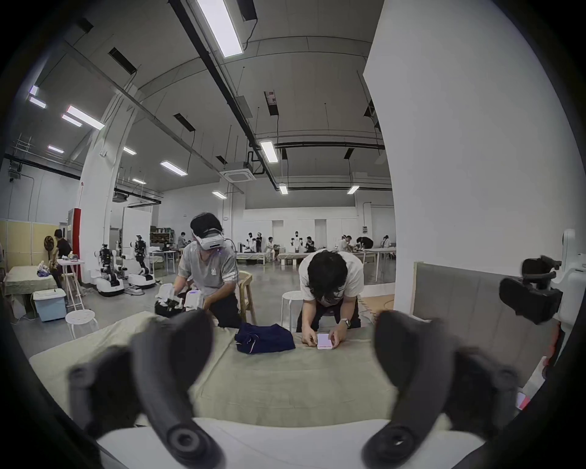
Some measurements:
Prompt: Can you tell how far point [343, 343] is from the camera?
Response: 0.76 metres

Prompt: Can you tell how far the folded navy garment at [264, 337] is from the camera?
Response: 0.73 metres

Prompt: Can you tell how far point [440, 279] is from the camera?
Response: 0.67 metres

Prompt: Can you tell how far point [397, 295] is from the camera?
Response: 1.32 metres

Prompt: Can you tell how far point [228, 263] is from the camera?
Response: 1.20 metres

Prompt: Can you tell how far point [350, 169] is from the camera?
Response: 9.26 metres

